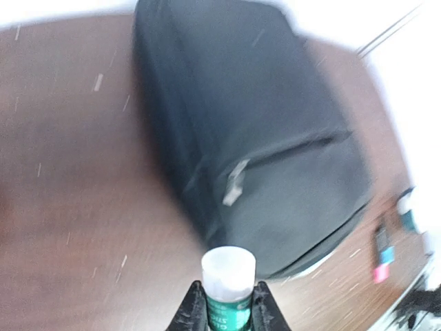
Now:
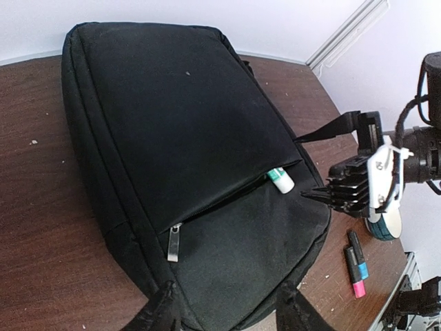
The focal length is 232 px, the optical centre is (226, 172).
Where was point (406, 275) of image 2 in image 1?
[422, 276]
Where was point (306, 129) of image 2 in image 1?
[352, 113]
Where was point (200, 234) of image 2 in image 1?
[261, 178]
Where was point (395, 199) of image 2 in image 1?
moved
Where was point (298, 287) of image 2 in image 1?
[327, 258]
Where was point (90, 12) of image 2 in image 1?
out of view
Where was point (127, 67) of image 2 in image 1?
[203, 25]
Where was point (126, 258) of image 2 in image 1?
[188, 191]
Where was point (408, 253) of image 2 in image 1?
[429, 255]
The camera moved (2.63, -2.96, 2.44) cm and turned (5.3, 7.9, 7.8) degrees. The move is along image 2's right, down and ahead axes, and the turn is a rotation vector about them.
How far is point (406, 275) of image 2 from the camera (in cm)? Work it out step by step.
In image 1: (422, 276)
Lens distortion: too large to triangulate
Estimated depth ≈ 47.6 cm
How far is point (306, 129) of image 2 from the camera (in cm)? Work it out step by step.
In image 1: (352, 113)
Lens distortion: too large to triangulate
Estimated depth ≈ 50.4 cm
